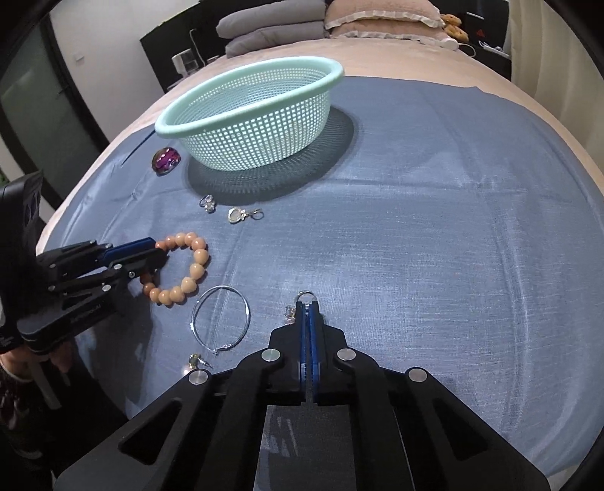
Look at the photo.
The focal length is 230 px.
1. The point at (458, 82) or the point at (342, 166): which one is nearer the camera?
the point at (342, 166)
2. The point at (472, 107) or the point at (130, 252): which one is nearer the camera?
the point at (130, 252)
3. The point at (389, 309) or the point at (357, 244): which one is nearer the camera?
the point at (389, 309)
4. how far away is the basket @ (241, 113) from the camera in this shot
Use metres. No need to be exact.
0.14 meters
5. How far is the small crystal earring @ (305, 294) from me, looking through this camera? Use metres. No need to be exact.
0.14 meters
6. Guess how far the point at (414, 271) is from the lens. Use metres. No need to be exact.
0.13 meters
